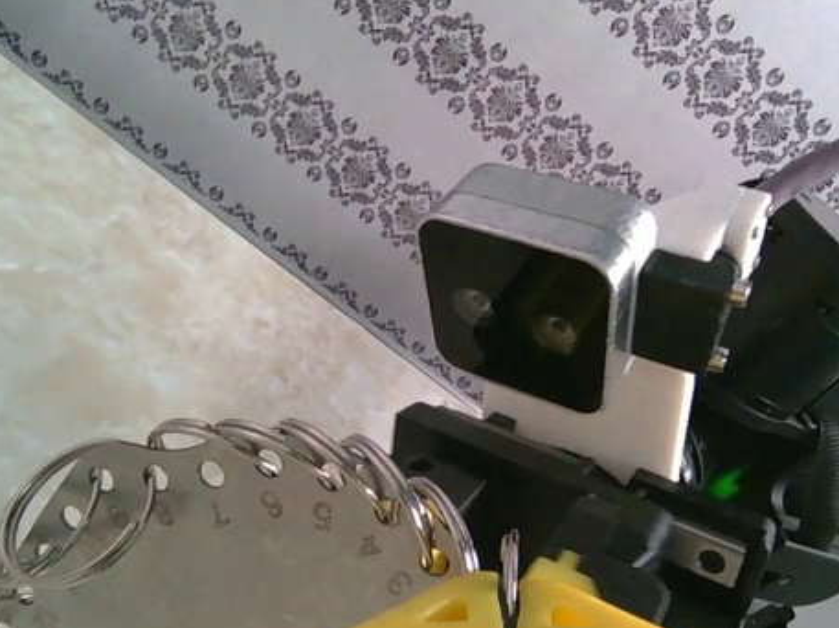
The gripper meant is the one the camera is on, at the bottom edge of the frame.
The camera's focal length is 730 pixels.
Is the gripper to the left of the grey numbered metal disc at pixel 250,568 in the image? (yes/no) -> no
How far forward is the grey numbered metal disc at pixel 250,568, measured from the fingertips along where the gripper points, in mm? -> 19mm
